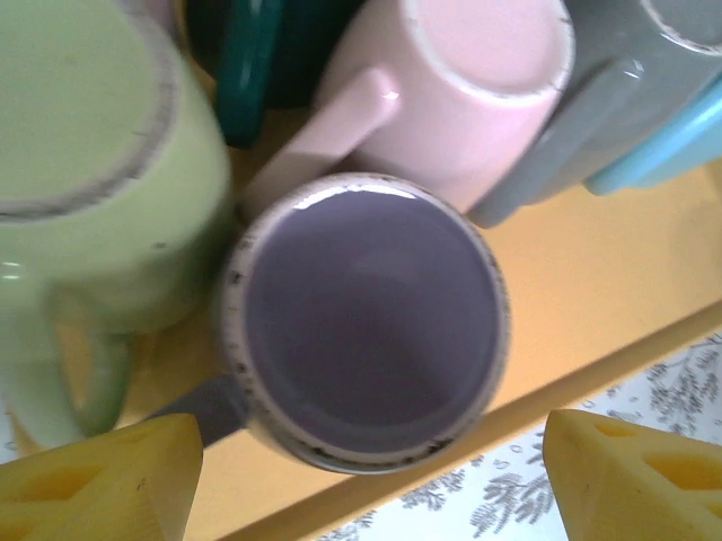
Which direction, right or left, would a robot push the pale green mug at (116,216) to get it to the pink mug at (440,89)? right
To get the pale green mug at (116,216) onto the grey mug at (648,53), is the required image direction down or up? up
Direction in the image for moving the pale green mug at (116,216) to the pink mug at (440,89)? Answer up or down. up
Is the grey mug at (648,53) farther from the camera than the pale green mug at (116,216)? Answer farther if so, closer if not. farther
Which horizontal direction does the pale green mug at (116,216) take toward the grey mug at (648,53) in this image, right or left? right
